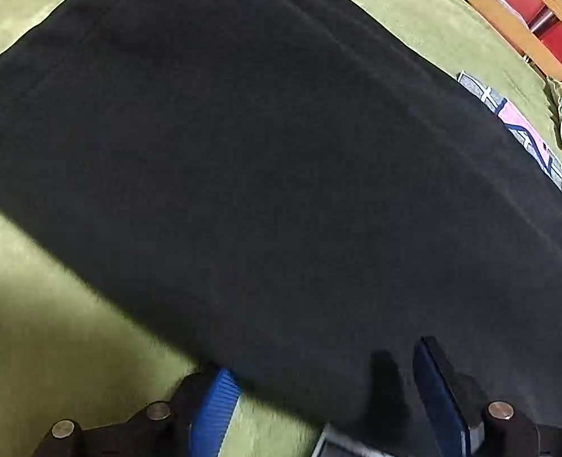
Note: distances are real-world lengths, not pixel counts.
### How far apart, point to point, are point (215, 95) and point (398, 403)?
Approx. 12.9 centimeters.

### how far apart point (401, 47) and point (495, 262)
Approx. 22.1 centimeters.

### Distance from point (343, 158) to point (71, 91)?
Approx. 10.9 centimeters.

